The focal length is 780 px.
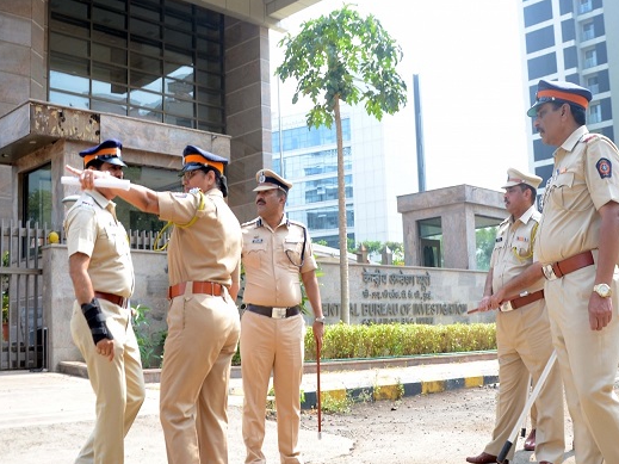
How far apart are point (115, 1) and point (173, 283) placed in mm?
22241

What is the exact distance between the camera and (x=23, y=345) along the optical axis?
1203 centimetres

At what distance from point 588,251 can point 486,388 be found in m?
7.38

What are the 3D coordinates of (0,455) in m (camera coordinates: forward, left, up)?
(5.94, 2.37, -1.71)

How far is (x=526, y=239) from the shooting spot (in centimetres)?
600

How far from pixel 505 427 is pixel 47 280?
7882 millimetres

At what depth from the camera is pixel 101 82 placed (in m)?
23.9

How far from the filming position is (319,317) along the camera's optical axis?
6.00 metres

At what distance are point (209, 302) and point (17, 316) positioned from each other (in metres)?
8.38

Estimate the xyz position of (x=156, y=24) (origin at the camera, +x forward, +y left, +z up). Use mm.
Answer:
(25529, 5042, 6852)

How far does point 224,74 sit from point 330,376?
17929 millimetres

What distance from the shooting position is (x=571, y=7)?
230ft

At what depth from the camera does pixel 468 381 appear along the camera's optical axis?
1098 cm

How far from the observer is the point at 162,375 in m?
4.21

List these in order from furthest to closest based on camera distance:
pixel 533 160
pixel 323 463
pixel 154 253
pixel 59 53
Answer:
pixel 533 160, pixel 59 53, pixel 154 253, pixel 323 463

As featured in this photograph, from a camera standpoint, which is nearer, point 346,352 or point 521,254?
point 521,254

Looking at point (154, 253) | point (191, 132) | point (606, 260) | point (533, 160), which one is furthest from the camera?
point (533, 160)

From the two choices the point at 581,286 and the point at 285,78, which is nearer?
the point at 581,286

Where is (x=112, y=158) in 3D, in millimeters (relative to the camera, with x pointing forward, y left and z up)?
(4872, 1240, 466)

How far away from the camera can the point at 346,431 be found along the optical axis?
7.49m

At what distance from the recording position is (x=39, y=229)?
39.3 feet

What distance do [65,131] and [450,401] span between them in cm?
976

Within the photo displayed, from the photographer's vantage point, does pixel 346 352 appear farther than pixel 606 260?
Yes
